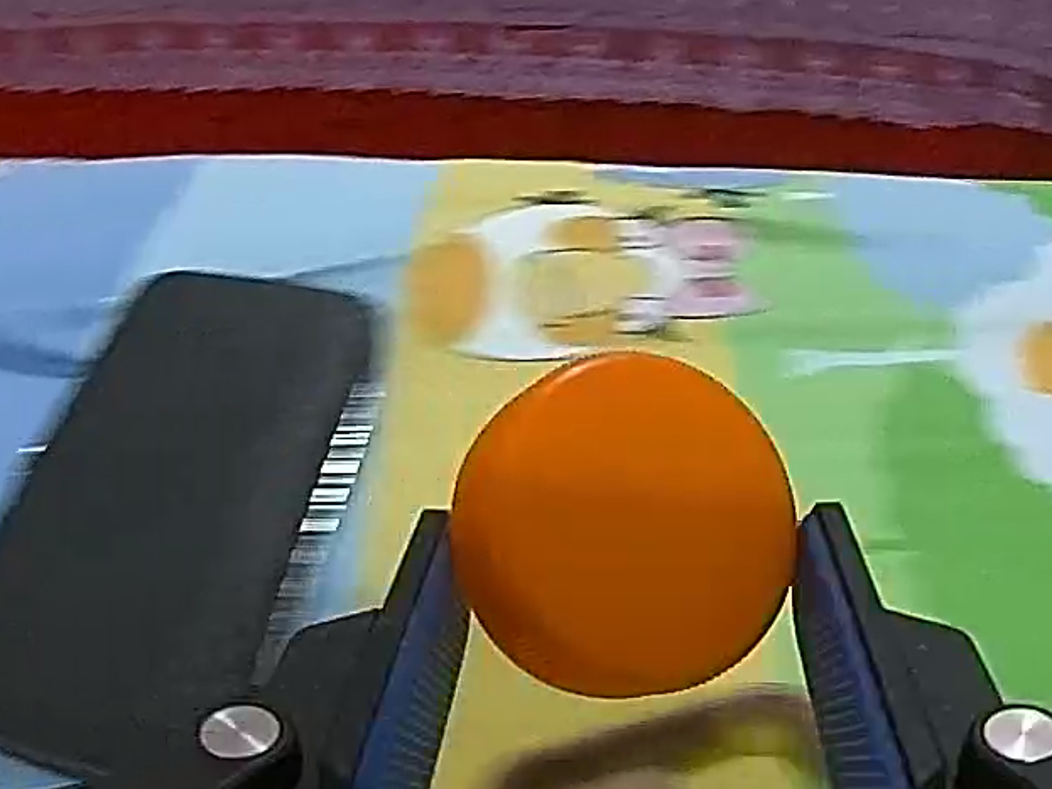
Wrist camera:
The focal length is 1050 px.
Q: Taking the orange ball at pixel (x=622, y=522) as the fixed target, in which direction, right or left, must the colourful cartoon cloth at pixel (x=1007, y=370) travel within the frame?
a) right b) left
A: b)
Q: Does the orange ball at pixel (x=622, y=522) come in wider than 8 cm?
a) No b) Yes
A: a)
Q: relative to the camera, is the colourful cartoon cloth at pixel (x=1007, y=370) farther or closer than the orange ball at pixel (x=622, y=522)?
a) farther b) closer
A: a)
